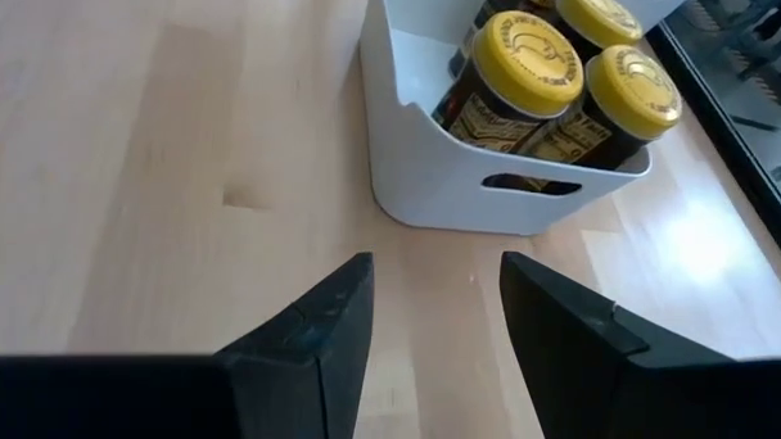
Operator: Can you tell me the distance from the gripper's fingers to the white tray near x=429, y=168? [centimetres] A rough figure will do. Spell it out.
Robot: nine centimetres
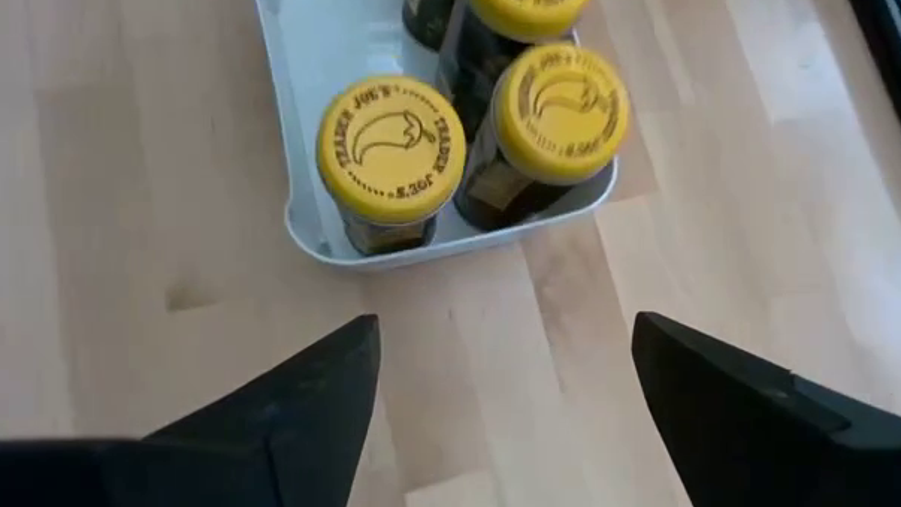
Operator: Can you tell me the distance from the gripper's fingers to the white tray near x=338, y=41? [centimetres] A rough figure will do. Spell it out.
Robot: twenty-four centimetres
